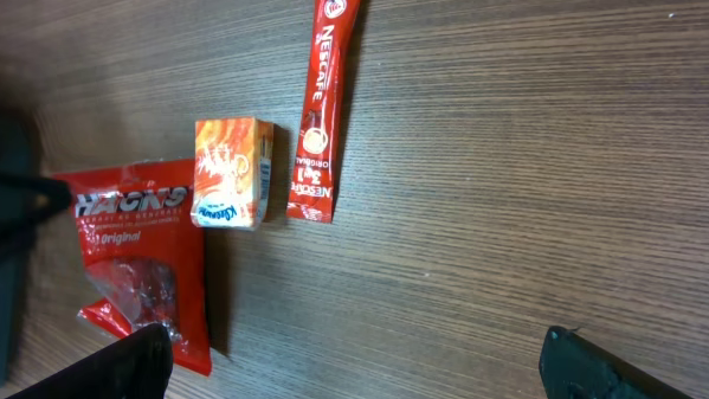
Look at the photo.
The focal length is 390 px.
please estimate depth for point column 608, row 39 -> 18.7 cm
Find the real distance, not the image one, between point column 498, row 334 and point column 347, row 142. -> 14.5 cm
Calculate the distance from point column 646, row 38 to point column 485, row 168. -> 9.4 cm
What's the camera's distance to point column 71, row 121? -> 38.4 cm
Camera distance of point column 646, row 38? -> 18.1 cm
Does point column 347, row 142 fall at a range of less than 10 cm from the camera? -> No
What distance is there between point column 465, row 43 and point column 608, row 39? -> 7.0 cm
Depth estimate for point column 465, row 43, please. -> 21.7 cm
